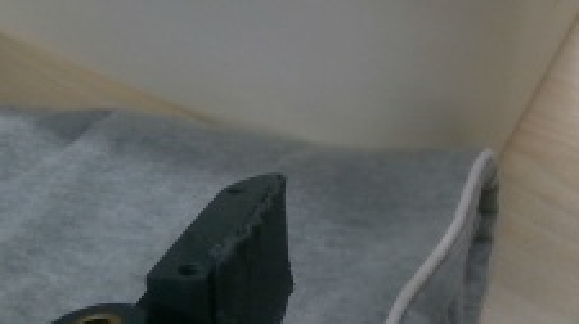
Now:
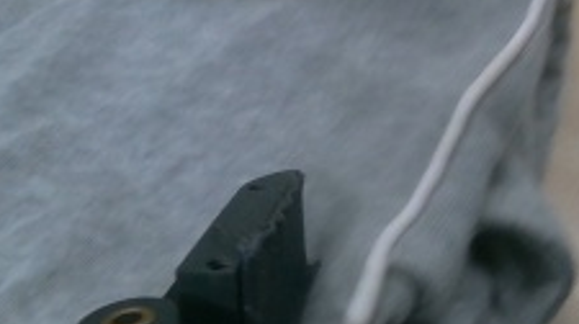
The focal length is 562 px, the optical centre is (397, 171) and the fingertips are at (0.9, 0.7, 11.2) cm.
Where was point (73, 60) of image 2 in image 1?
[59, 221]
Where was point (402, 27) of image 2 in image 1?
[354, 216]
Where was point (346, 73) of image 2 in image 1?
[307, 254]
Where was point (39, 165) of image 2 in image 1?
out of view
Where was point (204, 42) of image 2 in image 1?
[181, 211]
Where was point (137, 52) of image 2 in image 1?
[118, 216]
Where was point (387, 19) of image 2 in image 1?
[341, 207]
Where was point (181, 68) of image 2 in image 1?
[159, 234]
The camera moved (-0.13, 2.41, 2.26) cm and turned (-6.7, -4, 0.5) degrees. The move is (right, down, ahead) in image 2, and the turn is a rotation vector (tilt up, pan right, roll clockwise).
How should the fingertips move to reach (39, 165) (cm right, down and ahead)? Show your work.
In image 1: out of view, so can't triangulate
Depth by eye ≈ 12.9 cm
Right of the camera = (x - centre x) * depth / focal length = (39 - 397) * 12.9 / 562 = -8.2 cm
Down from the camera = (y - centre y) * depth / focal length = (165 - 171) * 12.9 / 562 = -0.1 cm
Offset = (right, down, depth) - fingertips = (-8.2, -0.1, 12.9) - (0.9, 0.7, 11.2) = (-9.1, -0.8, 1.7) cm
Between the fingers? no
